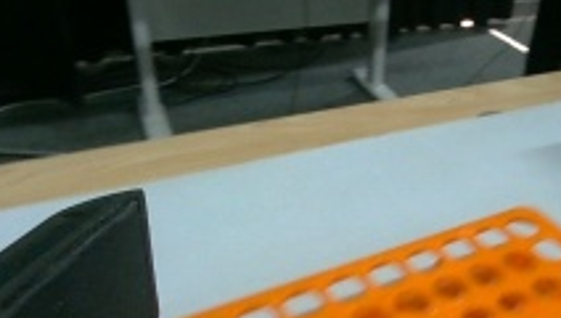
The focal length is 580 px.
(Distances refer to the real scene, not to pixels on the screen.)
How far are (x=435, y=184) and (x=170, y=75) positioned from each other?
1.783 metres

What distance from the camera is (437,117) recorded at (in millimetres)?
568

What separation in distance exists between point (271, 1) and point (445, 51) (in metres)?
0.911

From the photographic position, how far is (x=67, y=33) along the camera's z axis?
1.597m

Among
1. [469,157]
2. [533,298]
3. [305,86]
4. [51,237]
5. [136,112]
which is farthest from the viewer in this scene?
[305,86]

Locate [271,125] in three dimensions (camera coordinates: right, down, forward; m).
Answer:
(-0.006, -0.031, 0.555)

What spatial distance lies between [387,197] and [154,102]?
146.1 cm

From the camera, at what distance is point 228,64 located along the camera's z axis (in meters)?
2.218

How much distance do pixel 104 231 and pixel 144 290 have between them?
1.3 cm

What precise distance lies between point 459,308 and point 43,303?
8.75 inches

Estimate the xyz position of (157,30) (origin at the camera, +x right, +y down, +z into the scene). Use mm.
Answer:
(-342, -367, 1760)

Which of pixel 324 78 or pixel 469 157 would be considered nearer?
pixel 469 157

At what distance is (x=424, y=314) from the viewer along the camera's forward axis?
0.830 ft

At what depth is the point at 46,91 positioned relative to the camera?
1736mm

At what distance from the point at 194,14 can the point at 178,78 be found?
1.257 ft

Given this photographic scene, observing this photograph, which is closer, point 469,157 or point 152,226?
point 152,226

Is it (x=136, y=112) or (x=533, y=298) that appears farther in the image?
(x=136, y=112)

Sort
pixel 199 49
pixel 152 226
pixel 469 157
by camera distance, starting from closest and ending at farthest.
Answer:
pixel 152 226 < pixel 469 157 < pixel 199 49

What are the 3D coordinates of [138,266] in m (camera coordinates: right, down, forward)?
(-0.020, 0.016, 0.087)

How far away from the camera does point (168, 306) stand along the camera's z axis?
333 millimetres

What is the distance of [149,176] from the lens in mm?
483

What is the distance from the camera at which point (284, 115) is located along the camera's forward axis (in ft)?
6.183

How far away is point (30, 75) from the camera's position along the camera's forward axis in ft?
5.710
